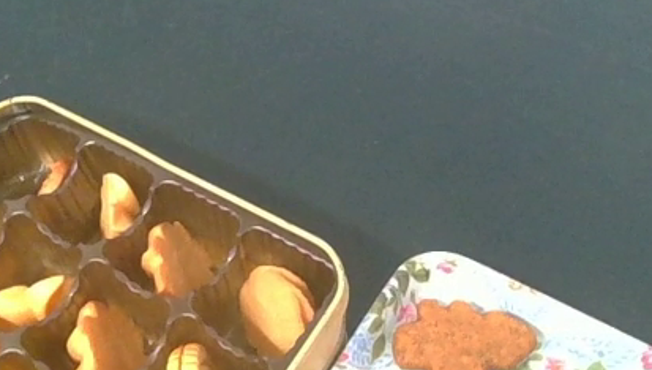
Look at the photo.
The estimated depth of the spot at column 32, row 261 from the camera is 27.5 cm.
The spot at column 30, row 315 appears at a camera distance of 25.4 cm.
The distance between the lens and the spot at column 229, row 348 is 24.0 cm.
